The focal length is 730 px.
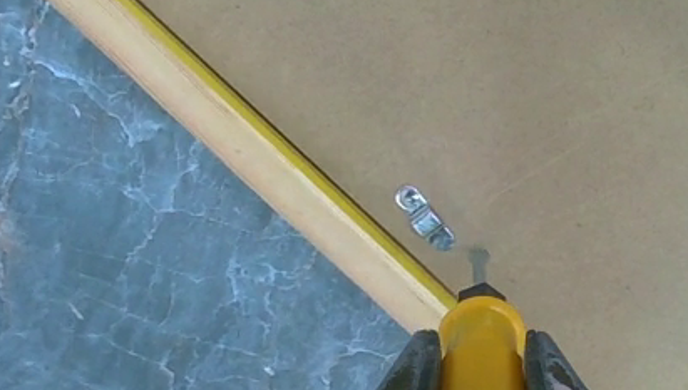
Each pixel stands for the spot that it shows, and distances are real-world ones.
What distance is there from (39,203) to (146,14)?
0.082 meters

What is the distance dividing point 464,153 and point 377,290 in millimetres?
50

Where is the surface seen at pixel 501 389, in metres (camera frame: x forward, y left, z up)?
(0.105, -0.023, -0.029)

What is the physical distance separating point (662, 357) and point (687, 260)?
3.3 cm

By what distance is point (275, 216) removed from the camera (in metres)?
0.249

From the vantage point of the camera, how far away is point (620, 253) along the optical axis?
0.208 metres

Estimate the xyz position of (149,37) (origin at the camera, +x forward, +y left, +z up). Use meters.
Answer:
(0.228, 0.054, 0.045)

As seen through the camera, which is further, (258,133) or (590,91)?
(258,133)

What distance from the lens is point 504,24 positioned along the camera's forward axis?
205mm

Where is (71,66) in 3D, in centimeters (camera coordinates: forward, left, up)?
(25.8, 8.5, 4.0)

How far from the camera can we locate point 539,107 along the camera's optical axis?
0.206m

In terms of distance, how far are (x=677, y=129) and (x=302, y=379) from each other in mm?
152

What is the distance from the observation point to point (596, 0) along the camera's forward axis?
0.196 meters

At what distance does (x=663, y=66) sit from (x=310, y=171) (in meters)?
0.108

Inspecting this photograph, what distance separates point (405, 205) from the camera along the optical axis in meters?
0.224

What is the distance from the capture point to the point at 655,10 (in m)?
0.191

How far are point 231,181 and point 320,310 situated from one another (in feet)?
0.169

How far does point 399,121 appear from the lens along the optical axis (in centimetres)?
22.0

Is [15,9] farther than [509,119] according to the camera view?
Yes

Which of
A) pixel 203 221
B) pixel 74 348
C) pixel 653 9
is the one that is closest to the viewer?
pixel 653 9

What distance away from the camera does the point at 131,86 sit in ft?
0.832

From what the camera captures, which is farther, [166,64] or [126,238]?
[126,238]

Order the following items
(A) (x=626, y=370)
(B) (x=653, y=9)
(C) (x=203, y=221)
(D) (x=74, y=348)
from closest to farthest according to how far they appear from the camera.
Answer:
1. (B) (x=653, y=9)
2. (A) (x=626, y=370)
3. (C) (x=203, y=221)
4. (D) (x=74, y=348)
